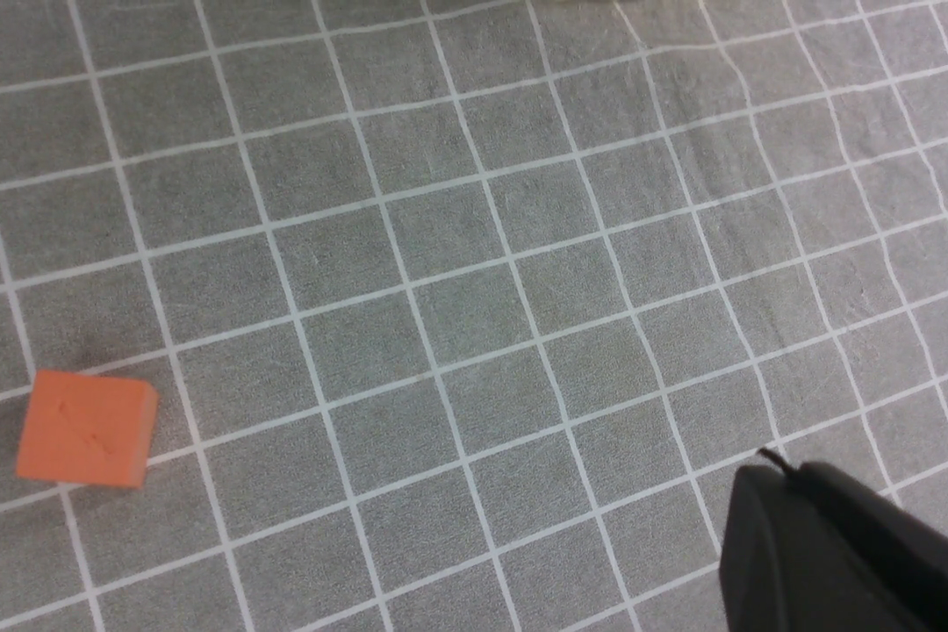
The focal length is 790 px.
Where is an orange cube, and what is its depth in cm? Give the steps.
Pixel: (91, 413)
Edge pixels: (81, 483), (93, 376)
Size in the image = sqrt((93 - 81)^2 + (483 - 376)^2) = 108 px
Physical size ≈ 3.5 cm
Depth = focal length * physical size / size in the image = 790 * 3.5 / 108 = 25.6 cm
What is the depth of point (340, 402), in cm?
32.7
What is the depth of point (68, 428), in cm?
26.4
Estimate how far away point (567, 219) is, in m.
0.375
